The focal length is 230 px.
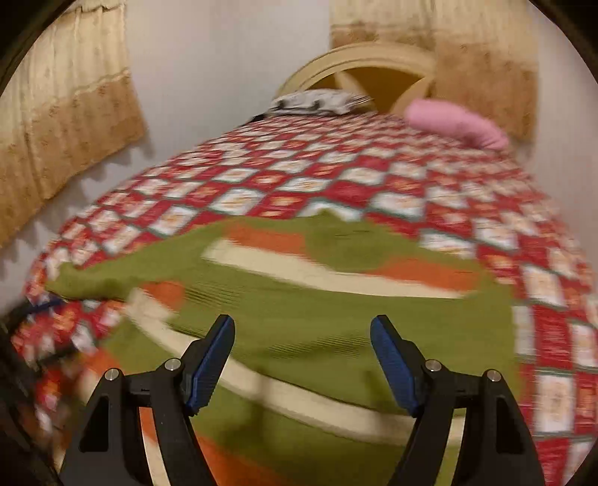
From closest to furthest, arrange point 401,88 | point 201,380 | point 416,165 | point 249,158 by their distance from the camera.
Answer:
point 201,380
point 416,165
point 249,158
point 401,88

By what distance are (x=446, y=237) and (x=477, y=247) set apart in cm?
5.3

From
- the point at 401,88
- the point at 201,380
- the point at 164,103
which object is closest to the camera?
the point at 201,380

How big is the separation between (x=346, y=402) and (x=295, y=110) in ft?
4.969

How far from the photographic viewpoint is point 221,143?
2.868ft

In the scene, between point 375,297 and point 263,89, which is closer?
point 375,297

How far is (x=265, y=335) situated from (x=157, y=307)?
0.131m

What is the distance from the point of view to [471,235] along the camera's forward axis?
0.282m

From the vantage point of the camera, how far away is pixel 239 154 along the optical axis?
66.5 cm

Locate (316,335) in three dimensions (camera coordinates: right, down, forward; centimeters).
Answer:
(1.2, 6.6, 18.7)

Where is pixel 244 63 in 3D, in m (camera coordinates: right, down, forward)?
(-0.514, -1.755, 1.482)

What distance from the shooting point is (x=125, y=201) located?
1.707 ft

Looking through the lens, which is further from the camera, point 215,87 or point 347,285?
point 215,87

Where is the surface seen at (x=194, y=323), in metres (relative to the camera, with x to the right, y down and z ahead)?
(-0.103, 0.063, 0.197)

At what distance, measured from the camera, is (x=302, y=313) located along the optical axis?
0.207 metres

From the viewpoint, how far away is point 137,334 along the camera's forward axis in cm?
18.9

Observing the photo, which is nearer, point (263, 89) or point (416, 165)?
point (416, 165)

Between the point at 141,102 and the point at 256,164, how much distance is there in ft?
4.941

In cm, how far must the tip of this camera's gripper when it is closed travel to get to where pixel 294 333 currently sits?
6.7

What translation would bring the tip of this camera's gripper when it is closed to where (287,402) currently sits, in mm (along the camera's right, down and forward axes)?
(-12, 68, 13)

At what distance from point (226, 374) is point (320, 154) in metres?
0.571

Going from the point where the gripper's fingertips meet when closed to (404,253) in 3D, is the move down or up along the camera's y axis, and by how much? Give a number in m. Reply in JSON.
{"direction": "up", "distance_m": 0.041}

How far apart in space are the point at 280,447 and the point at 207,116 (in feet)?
7.467

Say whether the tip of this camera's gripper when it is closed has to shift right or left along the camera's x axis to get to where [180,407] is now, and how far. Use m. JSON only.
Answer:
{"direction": "left", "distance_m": 0.036}

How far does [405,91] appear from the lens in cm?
109.9

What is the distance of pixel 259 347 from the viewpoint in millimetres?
179

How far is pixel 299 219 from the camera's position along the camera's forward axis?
0.318 m
